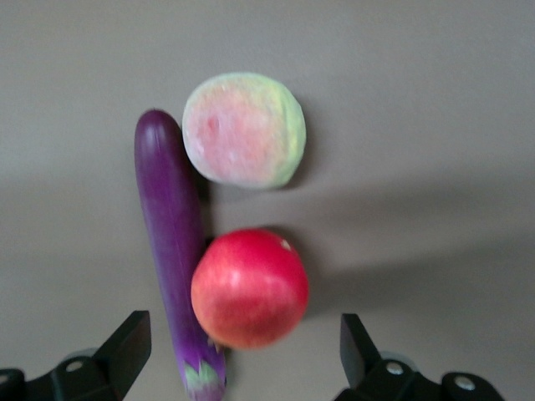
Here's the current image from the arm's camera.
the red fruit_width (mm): 71
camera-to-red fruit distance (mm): 181
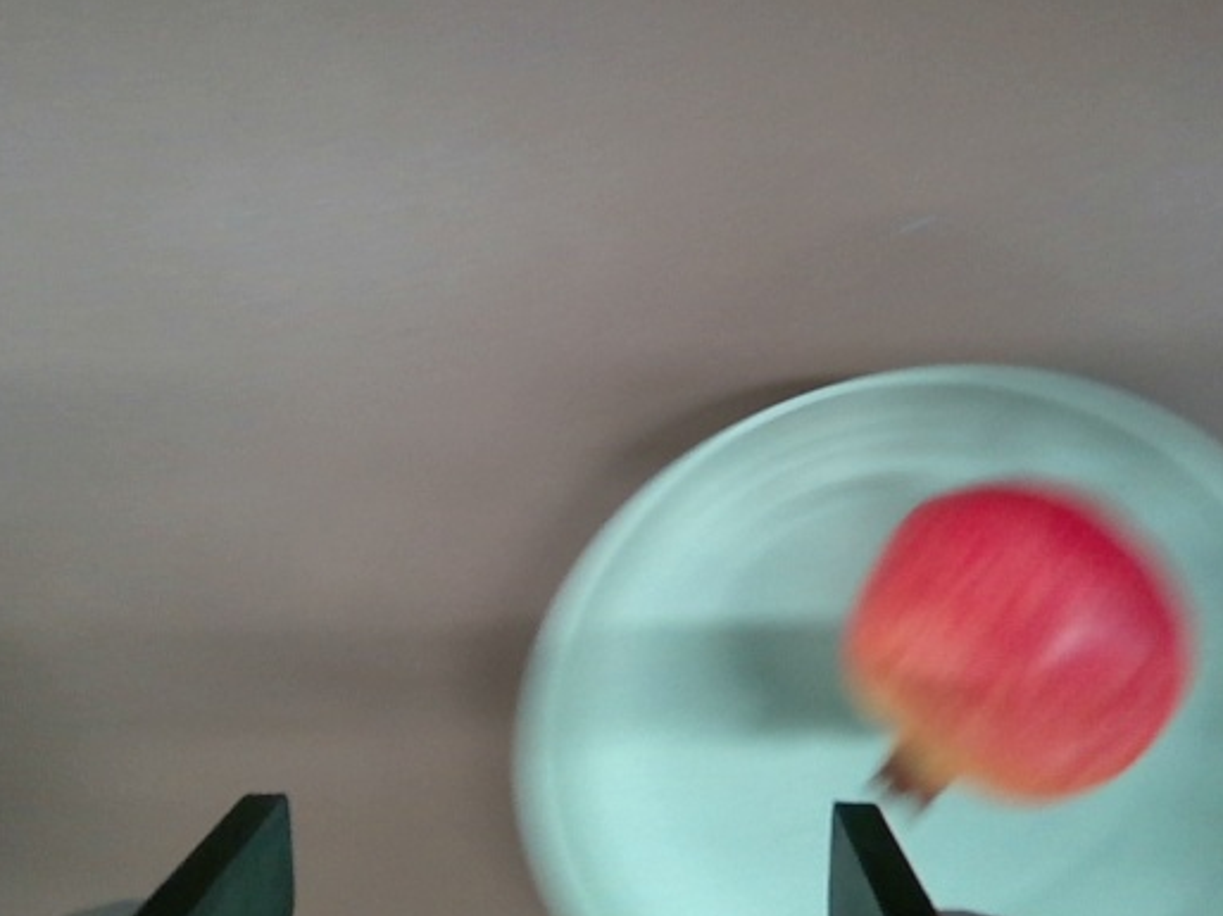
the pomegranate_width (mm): 79
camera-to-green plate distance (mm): 288
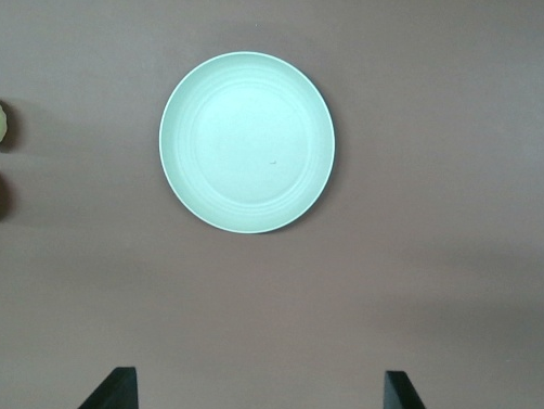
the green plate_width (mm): 227
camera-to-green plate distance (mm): 549
